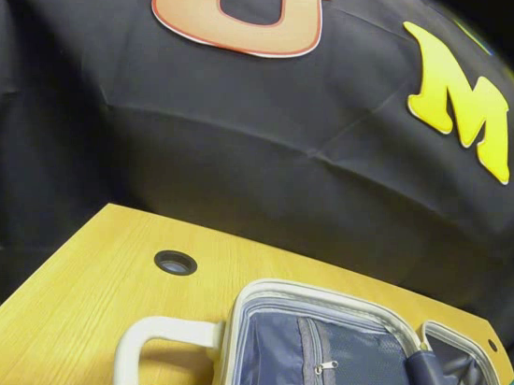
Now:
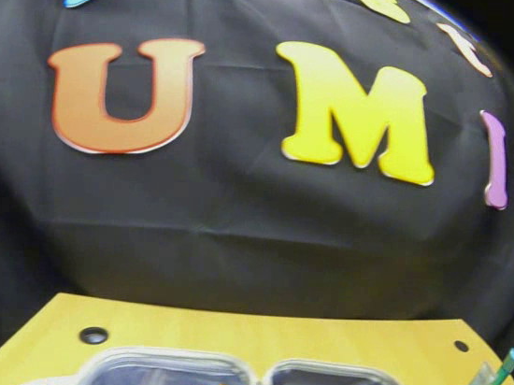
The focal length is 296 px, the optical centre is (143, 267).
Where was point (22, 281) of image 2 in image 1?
[58, 186]
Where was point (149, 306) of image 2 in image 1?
[231, 238]
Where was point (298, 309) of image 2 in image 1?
[381, 272]
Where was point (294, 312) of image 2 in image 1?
[377, 275]
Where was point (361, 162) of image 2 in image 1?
[465, 141]
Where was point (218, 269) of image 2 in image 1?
[322, 207]
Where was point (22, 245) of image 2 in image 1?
[72, 138]
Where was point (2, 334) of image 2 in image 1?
[14, 259]
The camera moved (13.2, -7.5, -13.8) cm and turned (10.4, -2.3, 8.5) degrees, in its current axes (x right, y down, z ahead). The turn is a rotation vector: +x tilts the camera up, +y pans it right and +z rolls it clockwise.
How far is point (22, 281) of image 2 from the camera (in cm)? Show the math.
Match in image 1: (58, 186)
Lens distortion: too large to triangulate
Estimated depth ~ 60.4 cm
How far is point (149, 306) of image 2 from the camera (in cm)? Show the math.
Match in image 1: (231, 238)
Lens distortion: small
With the camera's turn undone = (231, 238) rotated by (-10.4, 2.3, -8.5) degrees = (242, 278)
Disparity in x = 242 - 149 = 93 px
Pixels from centre = 242 - 143 = 99 px
Depth = (focal length * move right - pixels from centre * move ahead) / disparity = (296 * 13.2 - 99 * (-13.8)) / 93 = (3907.2 - (-1366.2)) / 93 = 5273.4 / 93 = 56.7 cm
